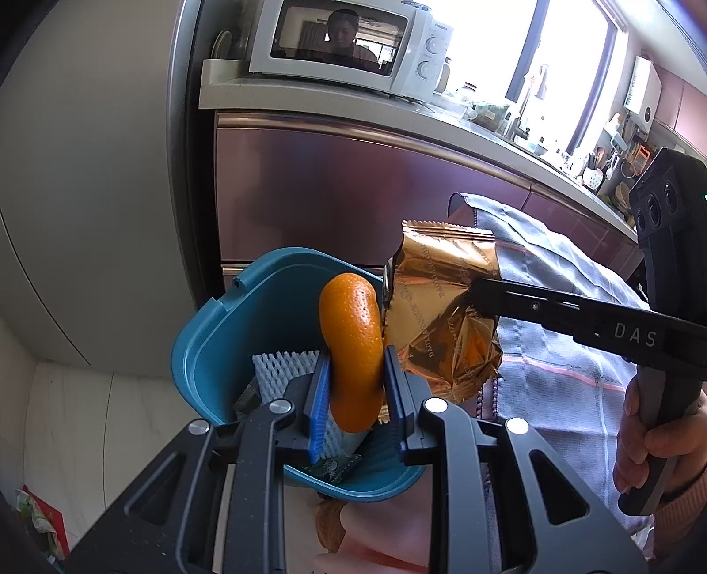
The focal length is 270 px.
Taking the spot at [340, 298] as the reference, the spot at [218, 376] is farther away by 9.5cm.
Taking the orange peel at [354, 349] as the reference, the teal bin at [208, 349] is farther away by 7.9cm.
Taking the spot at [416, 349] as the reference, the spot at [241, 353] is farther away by 11.1cm.
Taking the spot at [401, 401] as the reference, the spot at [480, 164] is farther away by 41.1cm.
